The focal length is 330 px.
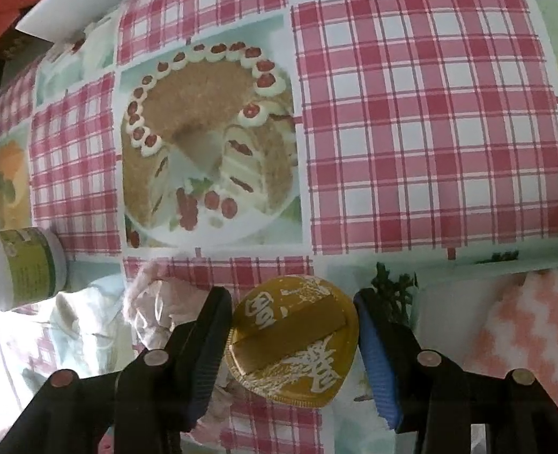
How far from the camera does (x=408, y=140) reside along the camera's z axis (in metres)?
0.129

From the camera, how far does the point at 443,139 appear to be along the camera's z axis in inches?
4.86

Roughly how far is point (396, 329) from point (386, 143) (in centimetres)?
7.8

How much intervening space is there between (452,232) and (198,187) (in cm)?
12.4

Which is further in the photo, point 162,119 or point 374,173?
point 162,119

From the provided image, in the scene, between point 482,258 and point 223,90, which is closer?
point 482,258

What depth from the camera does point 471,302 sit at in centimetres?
11.9

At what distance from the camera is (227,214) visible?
0.161 meters

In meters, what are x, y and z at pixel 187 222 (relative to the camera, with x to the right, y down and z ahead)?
(-0.048, -0.002, 0.170)

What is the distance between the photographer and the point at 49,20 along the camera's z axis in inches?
8.40

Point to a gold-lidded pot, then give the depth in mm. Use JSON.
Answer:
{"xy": [295, 341], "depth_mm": 113}

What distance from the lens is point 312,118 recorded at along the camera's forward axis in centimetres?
14.3

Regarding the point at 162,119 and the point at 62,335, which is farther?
the point at 62,335

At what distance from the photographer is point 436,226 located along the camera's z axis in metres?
0.127

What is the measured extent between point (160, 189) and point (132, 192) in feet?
0.076

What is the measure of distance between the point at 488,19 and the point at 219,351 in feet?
0.587

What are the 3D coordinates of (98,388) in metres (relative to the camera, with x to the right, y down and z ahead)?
(-0.048, 0.044, 0.071)

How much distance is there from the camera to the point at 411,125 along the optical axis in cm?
12.8
